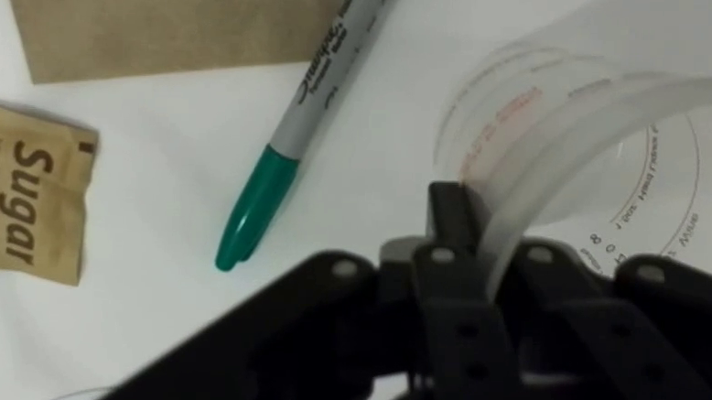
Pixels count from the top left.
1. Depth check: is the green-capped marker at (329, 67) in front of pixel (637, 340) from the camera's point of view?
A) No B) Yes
A
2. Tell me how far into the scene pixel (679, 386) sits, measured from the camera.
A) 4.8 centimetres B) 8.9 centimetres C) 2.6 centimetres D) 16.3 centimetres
B
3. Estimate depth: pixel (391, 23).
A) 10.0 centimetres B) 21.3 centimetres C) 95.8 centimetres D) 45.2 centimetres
B
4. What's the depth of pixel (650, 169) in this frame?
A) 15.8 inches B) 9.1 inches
B
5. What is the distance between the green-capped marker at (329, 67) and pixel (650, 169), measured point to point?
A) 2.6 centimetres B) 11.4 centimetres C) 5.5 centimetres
B
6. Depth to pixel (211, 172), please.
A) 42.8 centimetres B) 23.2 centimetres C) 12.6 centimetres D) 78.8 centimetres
B
